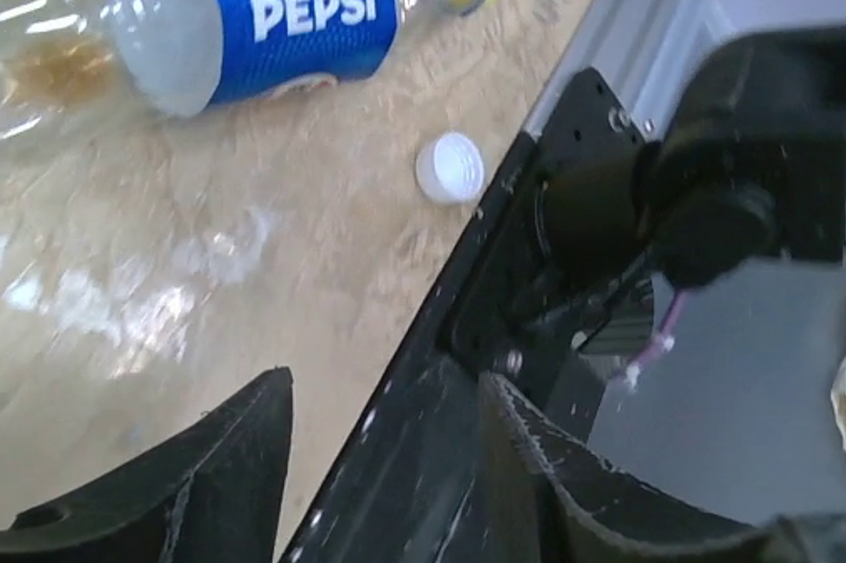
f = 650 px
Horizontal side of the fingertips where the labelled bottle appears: left
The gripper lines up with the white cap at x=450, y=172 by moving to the right.
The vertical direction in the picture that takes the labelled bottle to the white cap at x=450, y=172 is down.
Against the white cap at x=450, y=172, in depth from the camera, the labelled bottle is closer.
